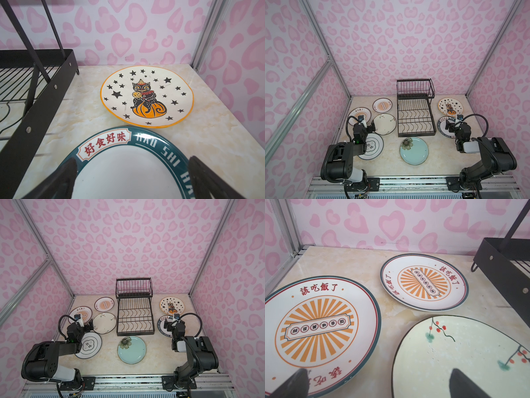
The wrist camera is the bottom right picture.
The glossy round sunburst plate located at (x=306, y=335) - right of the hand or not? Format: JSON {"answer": false}
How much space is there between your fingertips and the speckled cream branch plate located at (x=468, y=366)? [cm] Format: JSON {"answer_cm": 16.6}
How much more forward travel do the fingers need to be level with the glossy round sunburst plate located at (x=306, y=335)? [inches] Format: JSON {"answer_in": 4.4}
